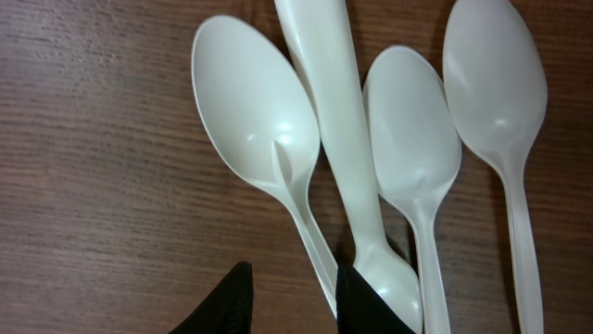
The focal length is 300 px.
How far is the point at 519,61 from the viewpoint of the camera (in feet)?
0.338

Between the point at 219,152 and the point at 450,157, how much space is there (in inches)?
3.34

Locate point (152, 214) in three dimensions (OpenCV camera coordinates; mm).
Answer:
(-59, 20, 125)

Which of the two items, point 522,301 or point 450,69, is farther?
point 522,301

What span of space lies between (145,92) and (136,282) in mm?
84

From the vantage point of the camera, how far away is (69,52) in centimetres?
10.7

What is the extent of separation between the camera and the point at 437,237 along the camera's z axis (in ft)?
0.417

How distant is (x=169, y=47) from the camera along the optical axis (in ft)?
0.348

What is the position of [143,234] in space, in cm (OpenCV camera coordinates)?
(-6.4, 2.9, 12.7)

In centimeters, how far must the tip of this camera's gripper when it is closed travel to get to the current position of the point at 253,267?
4.2

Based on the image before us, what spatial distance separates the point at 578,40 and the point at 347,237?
0.110 m

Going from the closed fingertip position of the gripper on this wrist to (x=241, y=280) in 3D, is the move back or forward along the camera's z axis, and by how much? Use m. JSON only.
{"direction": "back", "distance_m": 0.017}

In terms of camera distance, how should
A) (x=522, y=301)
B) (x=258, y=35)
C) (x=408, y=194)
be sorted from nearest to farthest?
1. (x=258, y=35)
2. (x=408, y=194)
3. (x=522, y=301)

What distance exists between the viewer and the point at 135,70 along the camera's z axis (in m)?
0.108

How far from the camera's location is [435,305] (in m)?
0.131

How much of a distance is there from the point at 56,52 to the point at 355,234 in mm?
129

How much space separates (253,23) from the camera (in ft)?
0.342

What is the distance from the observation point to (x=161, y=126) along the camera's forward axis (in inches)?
4.49

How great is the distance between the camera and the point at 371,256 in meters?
0.119

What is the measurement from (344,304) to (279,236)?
53 mm

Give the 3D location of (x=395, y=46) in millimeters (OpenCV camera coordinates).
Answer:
(36, -42, 106)

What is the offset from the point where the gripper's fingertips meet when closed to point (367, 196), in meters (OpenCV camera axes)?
(0.028, -0.024, 0.018)

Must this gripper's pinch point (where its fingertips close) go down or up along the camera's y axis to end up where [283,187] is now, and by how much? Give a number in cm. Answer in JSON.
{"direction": "up", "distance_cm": 2.7}

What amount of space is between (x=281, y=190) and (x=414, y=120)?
5.5cm

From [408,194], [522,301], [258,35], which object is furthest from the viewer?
[522,301]

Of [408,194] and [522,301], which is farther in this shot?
[522,301]

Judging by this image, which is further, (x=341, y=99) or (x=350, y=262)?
(x=350, y=262)
